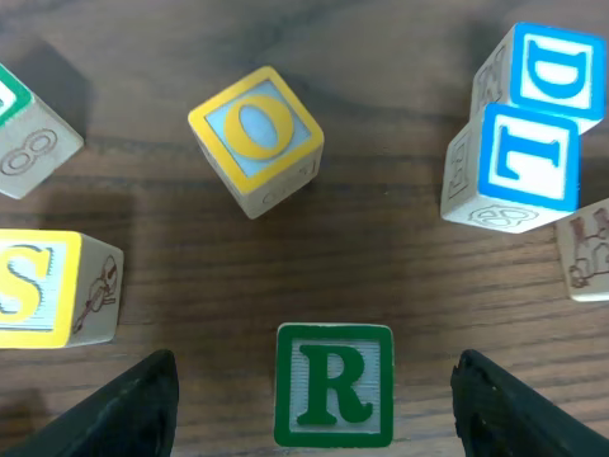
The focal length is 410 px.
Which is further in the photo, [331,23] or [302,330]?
[331,23]

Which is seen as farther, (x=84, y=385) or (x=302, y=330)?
(x=84, y=385)

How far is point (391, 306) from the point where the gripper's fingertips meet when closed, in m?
0.051

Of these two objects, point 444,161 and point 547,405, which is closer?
point 547,405

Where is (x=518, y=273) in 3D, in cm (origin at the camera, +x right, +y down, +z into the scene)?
(7.4, 1.6, 14.1)

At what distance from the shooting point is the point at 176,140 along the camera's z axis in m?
0.146

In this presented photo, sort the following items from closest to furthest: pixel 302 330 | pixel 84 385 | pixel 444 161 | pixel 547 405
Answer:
pixel 547 405
pixel 302 330
pixel 84 385
pixel 444 161

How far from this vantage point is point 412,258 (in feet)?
0.460

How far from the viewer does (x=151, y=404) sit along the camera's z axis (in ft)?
0.266

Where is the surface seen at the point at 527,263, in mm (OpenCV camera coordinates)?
(78, 12, 142)

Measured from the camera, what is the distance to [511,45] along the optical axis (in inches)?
4.97

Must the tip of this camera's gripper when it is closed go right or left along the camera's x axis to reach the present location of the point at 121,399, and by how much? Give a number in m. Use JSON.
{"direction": "left", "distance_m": 0.032}

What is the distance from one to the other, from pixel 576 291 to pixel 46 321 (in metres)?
0.160

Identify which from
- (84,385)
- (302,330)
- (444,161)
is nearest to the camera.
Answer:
(302,330)

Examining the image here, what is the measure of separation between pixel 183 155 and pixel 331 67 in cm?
6.4

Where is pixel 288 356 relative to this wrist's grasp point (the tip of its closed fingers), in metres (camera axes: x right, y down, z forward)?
(-0.005, -0.002, 0.009)

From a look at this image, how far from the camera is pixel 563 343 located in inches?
5.36

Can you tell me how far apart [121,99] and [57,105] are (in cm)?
2.2

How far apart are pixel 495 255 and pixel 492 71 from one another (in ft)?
0.206

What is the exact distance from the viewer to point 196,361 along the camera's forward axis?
0.131 meters

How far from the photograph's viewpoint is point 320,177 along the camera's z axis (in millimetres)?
145

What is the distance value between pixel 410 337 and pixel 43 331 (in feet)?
0.344

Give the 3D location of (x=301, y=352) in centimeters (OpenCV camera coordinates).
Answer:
(-0.1, 3.1, 10.4)

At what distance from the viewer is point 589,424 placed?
0.131 meters

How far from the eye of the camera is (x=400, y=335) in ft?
0.442

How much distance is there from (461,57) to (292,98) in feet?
0.264

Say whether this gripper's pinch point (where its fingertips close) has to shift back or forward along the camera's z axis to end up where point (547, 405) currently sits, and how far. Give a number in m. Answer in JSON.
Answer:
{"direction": "back", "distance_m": 0.028}
